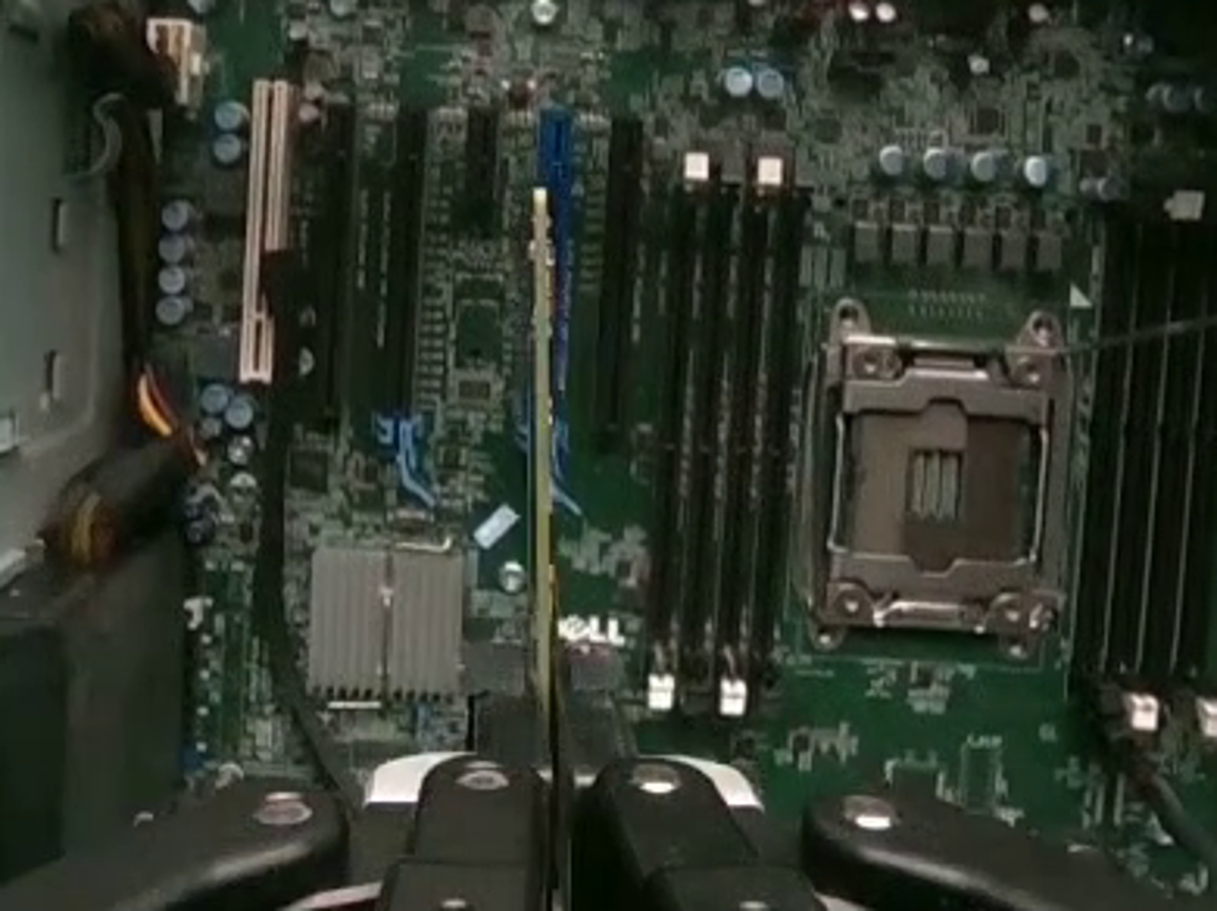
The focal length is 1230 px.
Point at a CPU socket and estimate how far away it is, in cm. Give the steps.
Pixel: (947, 438)
Edges: (933, 628), (949, 345)
Span in pixels = sqrt((949 - 933)**2 + (628 - 345)**2) = 283 px
True span ~ 8.2 cm
Depth = focal length * true span / span in pixels = 1230 * 8.2 / 283 = 35.6 cm
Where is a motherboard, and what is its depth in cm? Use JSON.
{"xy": [906, 282], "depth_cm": 35.6}
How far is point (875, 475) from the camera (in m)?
0.355
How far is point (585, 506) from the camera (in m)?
0.362
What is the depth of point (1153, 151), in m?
0.351
